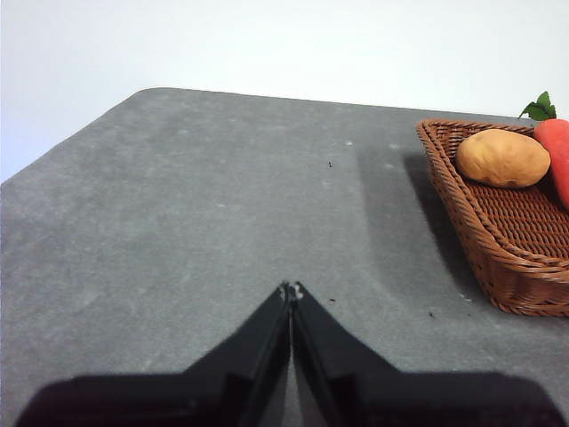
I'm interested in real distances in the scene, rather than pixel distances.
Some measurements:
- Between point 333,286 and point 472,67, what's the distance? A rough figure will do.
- 0.56 m
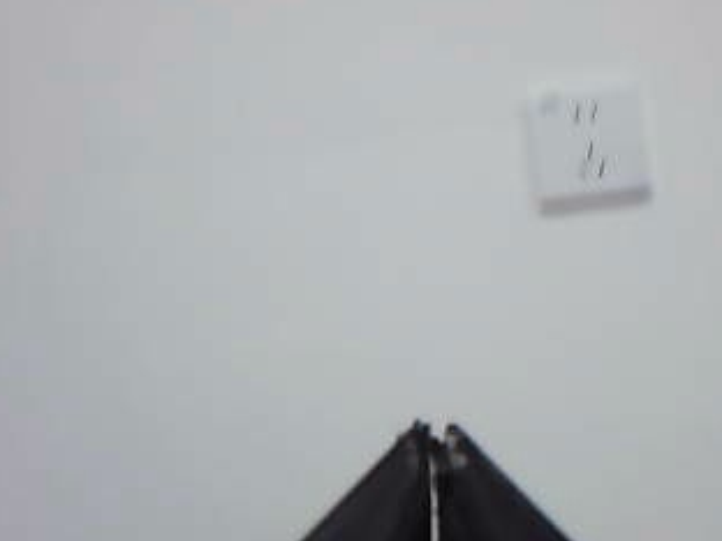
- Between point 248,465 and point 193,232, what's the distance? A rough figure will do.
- 0.17 m
